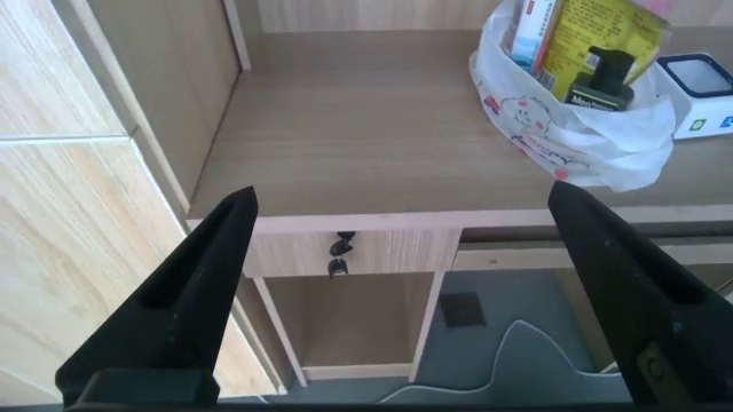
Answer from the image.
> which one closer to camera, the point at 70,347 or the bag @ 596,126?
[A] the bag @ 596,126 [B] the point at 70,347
A
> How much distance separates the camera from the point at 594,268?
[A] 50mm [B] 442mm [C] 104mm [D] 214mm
C
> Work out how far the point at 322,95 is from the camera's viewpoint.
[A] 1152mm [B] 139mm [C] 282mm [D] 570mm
D
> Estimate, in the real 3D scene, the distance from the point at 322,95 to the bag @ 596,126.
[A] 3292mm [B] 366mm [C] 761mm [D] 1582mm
B
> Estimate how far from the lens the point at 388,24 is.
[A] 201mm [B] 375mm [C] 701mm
C
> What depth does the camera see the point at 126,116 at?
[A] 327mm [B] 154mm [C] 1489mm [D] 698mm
A
